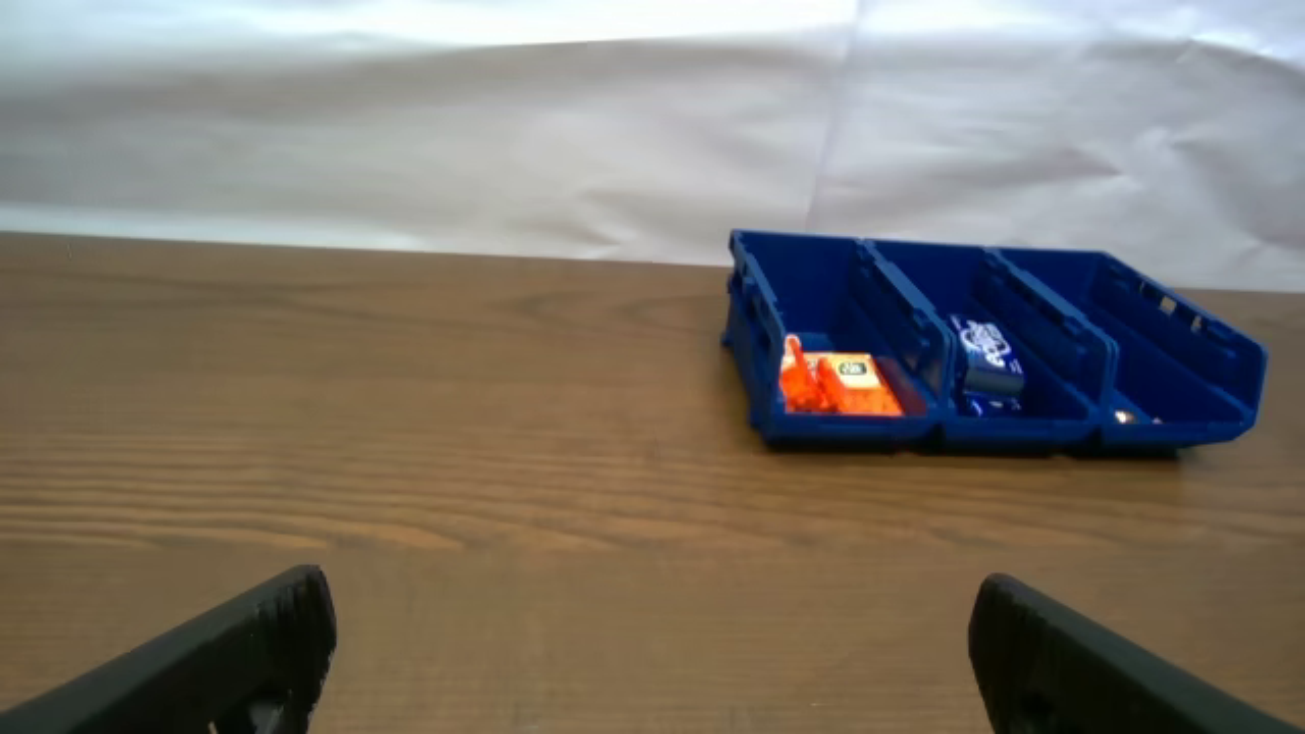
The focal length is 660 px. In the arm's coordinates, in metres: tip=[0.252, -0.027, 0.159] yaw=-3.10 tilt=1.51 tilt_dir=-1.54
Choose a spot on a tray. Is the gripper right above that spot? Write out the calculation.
Tray: pixel (979, 425)
Where the gripper would land: below the picture
Offset right in the picture ≈ 0.195 m
Offset up in the picture ≈ 0.259 m
Picture right, in the arm's axes = (cos(yaw), sin(yaw)) = (cos(-3.10), sin(-3.10)) = (-0.999, -0.042)
Picture up, in the arm's axes = (-sin(yaw), cos(yaw)) = (0.042, -0.999)
Move = offset right × picture right + offset up × picture up = 0.195 × (-0.999, -0.042) + 0.259 × (0.042, -0.999) = (-0.184, -0.267) m
Goal = tip + move = (0.252, -0.027) + (-0.184, -0.267) = (0.068, -0.294) m
Length of the move = √((-0.184)² + (-0.267)²) = 0.324 m
Lined up (within 0.02 m)? 0.324 ≥ 0.02, so no
